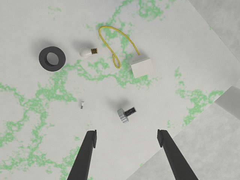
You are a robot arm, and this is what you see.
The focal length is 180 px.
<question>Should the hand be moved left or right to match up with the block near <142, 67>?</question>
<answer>Right.</answer>
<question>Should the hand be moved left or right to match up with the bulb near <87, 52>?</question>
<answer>Left.</answer>
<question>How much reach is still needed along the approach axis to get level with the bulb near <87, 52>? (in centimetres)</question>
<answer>27.4 centimetres.</answer>
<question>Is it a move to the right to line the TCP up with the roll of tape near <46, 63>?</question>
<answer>No.</answer>
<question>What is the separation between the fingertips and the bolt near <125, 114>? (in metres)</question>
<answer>0.301 metres.</answer>
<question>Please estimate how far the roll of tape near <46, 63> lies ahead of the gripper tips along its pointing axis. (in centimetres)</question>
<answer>27.6 centimetres.</answer>
